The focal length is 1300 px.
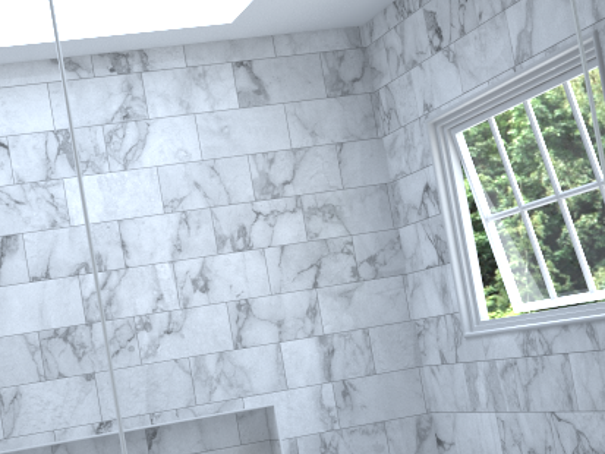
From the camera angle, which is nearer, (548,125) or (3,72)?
(548,125)

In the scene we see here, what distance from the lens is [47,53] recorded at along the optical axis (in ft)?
22.7

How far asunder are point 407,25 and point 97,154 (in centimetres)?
178

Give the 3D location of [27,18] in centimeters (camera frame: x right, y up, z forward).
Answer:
(-147, 111, 687)

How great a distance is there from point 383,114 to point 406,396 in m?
1.61

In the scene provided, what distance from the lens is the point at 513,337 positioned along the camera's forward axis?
5876 mm

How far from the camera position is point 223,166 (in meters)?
6.75

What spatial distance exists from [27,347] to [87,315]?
331mm

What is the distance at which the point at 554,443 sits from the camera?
5515 millimetres

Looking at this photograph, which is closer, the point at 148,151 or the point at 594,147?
the point at 594,147

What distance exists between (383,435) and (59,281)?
1.73 m

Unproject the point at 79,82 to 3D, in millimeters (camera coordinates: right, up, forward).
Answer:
(-1190, 773, 6907)

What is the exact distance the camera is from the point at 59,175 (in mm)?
6623

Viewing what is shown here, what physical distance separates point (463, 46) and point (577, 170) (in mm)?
965

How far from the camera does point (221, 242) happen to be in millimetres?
6510

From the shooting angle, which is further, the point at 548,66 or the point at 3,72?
the point at 3,72

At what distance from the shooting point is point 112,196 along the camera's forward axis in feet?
21.6

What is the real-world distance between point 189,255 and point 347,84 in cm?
138

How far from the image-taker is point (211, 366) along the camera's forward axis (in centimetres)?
614

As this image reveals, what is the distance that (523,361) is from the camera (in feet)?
19.0

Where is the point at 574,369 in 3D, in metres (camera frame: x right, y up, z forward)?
(1.13, -0.60, 5.57)
